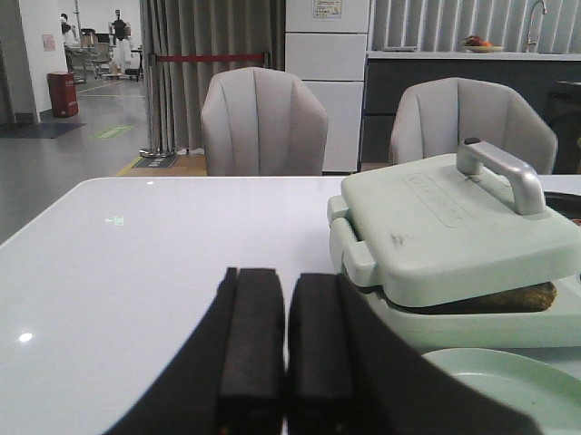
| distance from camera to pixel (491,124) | 1.379 m |
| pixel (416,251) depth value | 0.374 m |
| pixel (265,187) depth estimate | 0.856 m |
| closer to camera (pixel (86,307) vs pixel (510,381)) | pixel (510,381) |
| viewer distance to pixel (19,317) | 0.448 m |
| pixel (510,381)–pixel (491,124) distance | 1.169 m |
